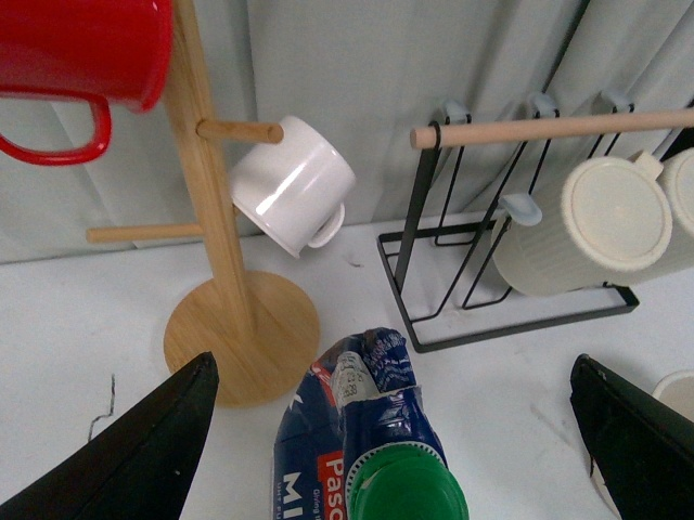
Q: Estimate depth: the surface at (111, 88). Tell me briefly.
A: 150 millimeters from the camera.
Q: Depth to the surface at (301, 233), please. Tell me briefly.
A: Estimated at 274 millimeters.
Q: Please tell me the depth of the surface at (628, 452) as seen from the camera. Answer in a sentence.
A: I'd say 81 millimeters.
Q: Which one is more in the foreground, the surface at (549, 476) or the surface at (511, 181)? Answer in a sentence.
A: It's the surface at (549, 476).
Q: From the camera's point of view, is the surface at (582, 151) more than 600 millimeters away? Yes or no?
A: no
Q: Estimate how far the surface at (511, 181) lies from the surface at (549, 476) in the physical scene. Answer in a sentence.
A: I'd say 250 millimeters.
